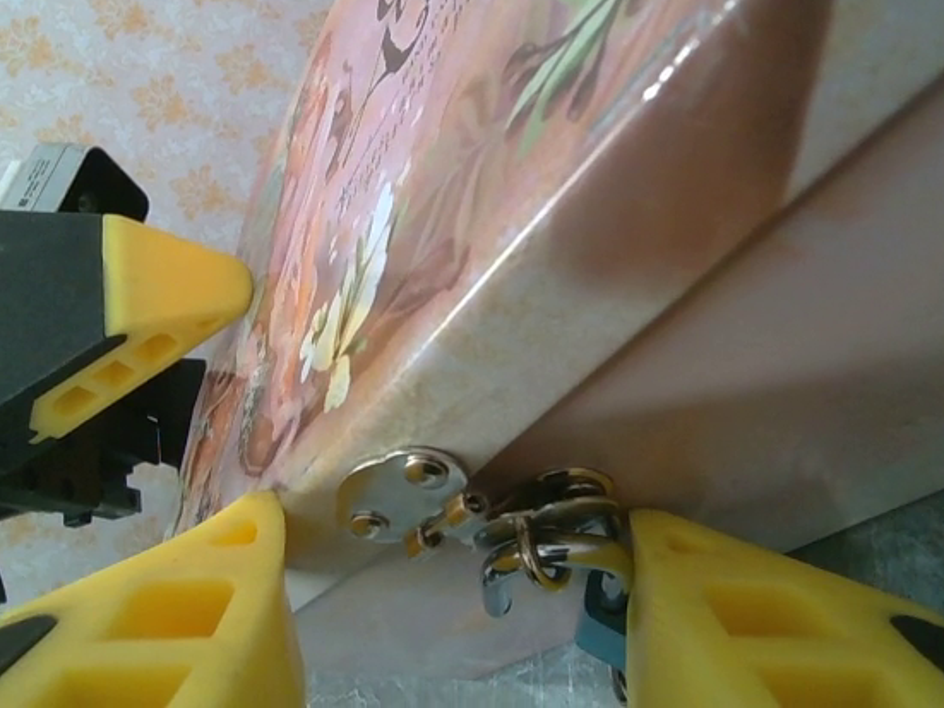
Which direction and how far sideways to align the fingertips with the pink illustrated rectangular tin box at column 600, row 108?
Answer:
right 11 millimeters
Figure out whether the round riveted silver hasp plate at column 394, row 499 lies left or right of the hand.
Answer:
left
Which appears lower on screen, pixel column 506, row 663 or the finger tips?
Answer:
pixel column 506, row 663
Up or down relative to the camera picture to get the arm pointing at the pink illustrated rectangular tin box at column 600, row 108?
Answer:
up
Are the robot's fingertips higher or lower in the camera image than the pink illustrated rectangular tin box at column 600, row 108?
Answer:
lower
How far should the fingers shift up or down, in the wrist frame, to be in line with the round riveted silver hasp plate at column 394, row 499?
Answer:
up 8 millimeters
